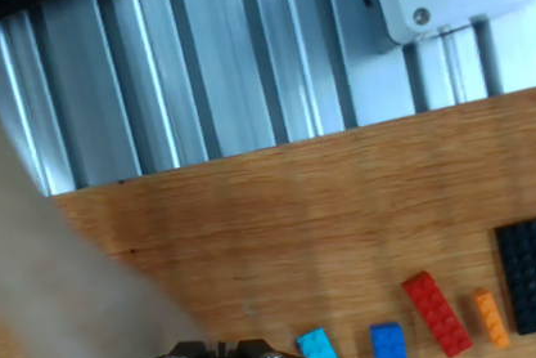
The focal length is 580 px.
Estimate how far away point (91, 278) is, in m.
0.259
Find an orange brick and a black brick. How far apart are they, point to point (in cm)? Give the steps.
Orange brick: at (486, 318), depth ≈ 32.6 cm
Black brick: at (534, 274), depth ≈ 32.8 cm
Offset across the image ≈ 3.7 cm
Depth offset = 32.8 − 32.6 = 0.2 cm
Total distance = √(offset across the image² + depth offset²) = √(3.7² + 0.2²) = 3.7 cm
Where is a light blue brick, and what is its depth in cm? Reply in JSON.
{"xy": [321, 347], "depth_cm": 33.6}
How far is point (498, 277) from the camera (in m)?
0.333
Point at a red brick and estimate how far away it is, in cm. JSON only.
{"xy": [437, 312], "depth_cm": 32.7}
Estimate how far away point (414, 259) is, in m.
0.334
